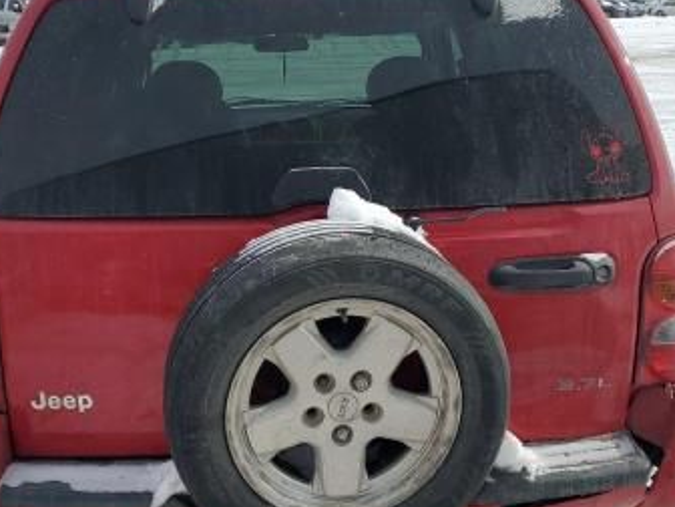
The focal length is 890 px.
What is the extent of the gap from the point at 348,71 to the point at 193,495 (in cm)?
134

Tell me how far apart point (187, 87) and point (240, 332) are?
0.78 m

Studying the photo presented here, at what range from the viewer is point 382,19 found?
2467mm

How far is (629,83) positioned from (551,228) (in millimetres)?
521

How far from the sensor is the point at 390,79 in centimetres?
248

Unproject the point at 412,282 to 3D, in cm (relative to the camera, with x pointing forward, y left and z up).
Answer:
(204, -17, -7)

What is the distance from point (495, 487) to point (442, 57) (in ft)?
3.77

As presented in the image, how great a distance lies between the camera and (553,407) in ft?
8.18

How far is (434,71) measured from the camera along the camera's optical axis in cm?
243

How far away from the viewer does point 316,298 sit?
6.64 ft

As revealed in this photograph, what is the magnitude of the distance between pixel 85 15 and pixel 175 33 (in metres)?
0.26

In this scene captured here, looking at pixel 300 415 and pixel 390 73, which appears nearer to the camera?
pixel 300 415

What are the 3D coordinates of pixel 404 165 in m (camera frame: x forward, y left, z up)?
(2.35, -0.18, 0.23)

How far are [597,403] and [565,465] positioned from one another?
0.71ft

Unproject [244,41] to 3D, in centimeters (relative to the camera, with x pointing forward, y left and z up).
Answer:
(250, 26, 60)

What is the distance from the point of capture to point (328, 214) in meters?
2.19

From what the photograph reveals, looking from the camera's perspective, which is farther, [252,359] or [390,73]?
[390,73]

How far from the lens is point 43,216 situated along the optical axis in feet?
7.56

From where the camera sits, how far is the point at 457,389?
2.13 meters

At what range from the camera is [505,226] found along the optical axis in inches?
92.2
